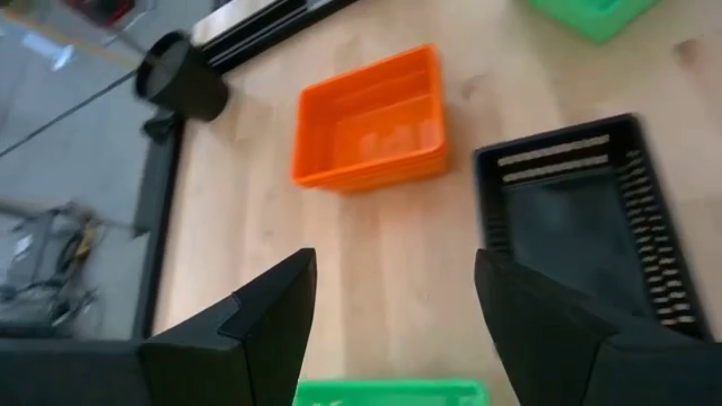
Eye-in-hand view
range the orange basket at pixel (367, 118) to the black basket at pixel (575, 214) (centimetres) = 23.8
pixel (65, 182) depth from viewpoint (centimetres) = 271.9
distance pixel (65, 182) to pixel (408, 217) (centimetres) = 328.8
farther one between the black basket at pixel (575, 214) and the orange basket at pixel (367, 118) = orange basket
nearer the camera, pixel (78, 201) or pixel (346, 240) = pixel (346, 240)
